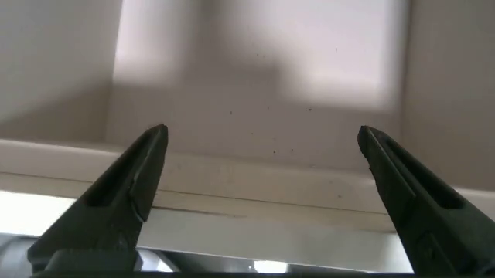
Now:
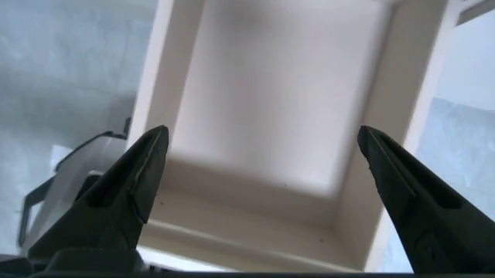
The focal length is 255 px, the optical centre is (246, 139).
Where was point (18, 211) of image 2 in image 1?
out of view
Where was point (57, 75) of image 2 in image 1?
out of view
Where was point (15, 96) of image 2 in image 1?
out of view
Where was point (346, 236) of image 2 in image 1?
out of view
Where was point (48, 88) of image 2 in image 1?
out of view
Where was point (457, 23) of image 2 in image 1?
out of view
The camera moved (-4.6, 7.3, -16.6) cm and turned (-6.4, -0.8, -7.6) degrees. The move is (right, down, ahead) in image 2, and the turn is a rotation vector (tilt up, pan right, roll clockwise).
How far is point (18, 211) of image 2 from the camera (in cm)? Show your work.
In image 1: out of view, so can't triangulate
Depth ≈ 89.4 cm
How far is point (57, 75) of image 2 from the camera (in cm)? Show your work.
In image 1: out of view, so can't triangulate
Depth ≈ 82.1 cm
